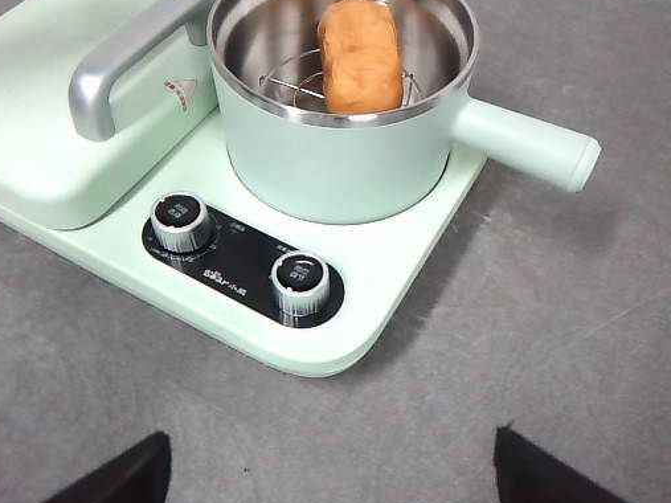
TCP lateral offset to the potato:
right 1.6cm
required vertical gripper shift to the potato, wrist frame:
up 8.3cm
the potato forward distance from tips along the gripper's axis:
27.0cm
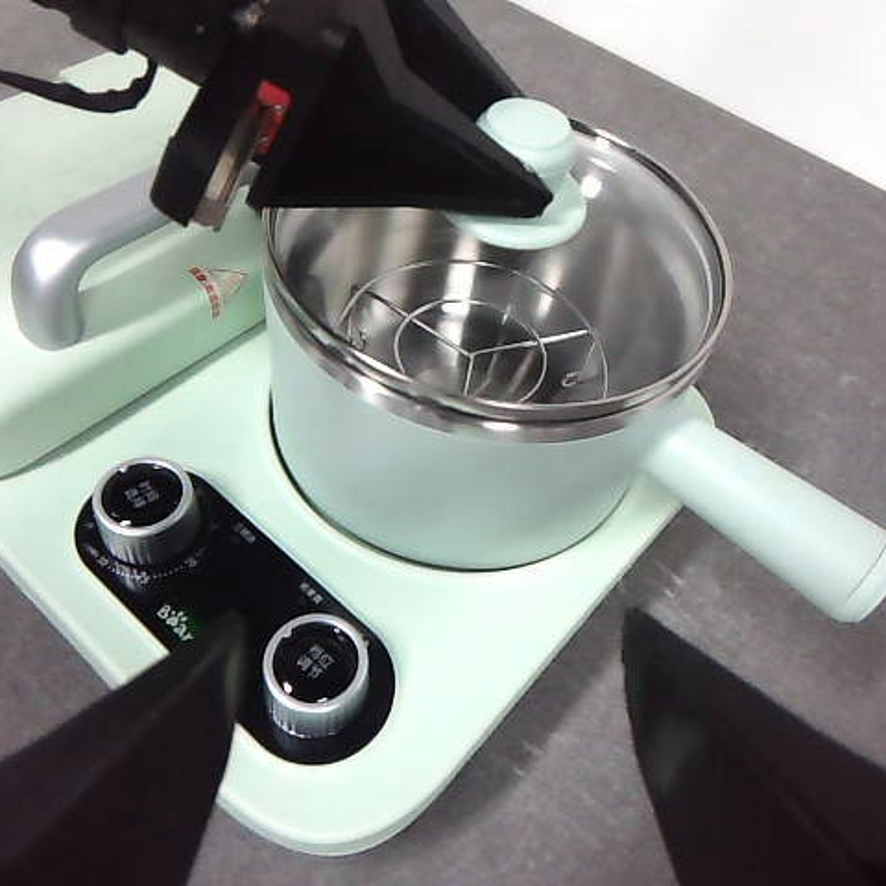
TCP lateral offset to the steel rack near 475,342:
right 1.7cm
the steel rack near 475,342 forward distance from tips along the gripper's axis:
22.7cm
